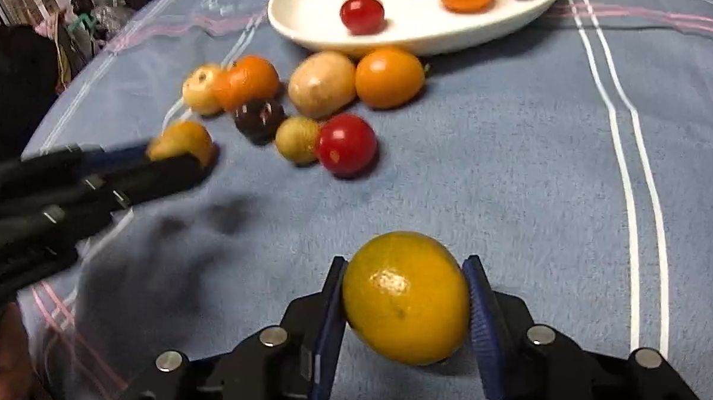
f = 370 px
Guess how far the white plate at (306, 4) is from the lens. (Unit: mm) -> It's about 307 mm away.
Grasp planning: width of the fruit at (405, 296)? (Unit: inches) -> 1.4 in
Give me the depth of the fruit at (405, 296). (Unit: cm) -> It's about 9.2 cm away.
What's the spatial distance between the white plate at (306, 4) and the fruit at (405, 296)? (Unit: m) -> Close to 0.304 m.
